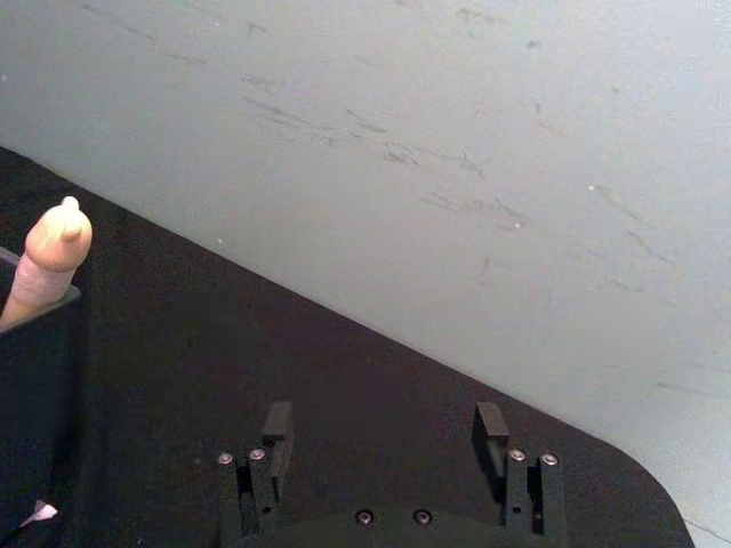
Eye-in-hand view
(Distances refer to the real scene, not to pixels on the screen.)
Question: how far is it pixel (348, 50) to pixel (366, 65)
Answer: 1.9 centimetres

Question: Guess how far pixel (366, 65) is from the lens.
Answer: 37.0 centimetres

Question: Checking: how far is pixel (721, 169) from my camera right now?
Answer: 32.9 centimetres

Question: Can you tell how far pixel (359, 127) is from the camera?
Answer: 39.0 centimetres

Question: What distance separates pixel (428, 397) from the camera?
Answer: 38.6 centimetres

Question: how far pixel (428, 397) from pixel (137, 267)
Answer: 28.0 centimetres

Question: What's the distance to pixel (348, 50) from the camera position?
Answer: 37.0 centimetres

